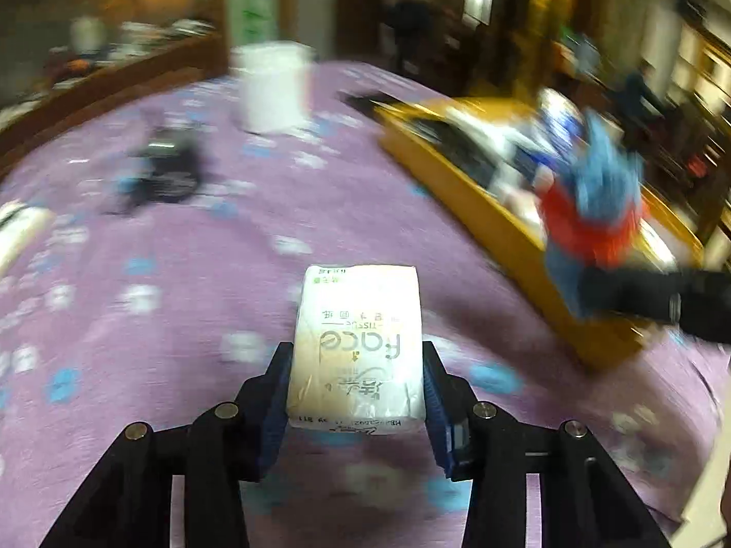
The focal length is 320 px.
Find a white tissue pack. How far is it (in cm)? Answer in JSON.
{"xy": [357, 344], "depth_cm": 10.6}
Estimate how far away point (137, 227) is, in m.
0.23
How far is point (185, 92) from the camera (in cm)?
49.0
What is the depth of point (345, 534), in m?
0.10
